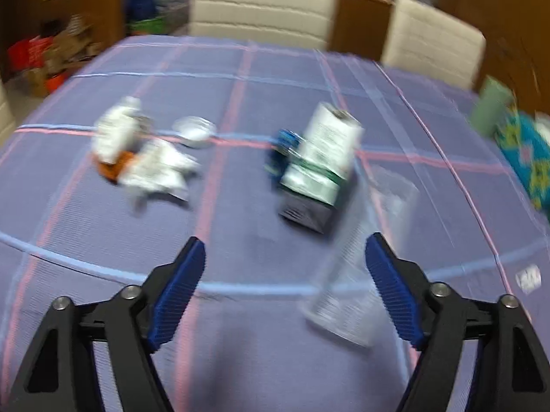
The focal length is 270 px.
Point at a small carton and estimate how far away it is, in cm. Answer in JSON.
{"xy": [315, 179], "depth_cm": 19.0}
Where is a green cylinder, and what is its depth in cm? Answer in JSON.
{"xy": [495, 96], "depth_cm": 37.4}
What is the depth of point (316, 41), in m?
0.67
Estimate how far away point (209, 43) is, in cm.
51.8
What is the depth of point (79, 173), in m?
0.21
